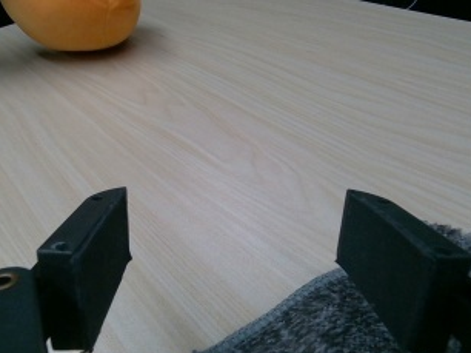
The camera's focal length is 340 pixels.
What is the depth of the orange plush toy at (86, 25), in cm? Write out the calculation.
Real span ~ 12.2 cm
Edge pixels: (19, 25), (134, 25)
Span in the image = 134 - 19 = 115 px
Depth = focal length * real span / span in the image = 340 * 12.2 / 115 = 36.1 cm
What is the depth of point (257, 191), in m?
0.219
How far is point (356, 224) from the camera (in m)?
0.094
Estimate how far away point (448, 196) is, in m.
0.204
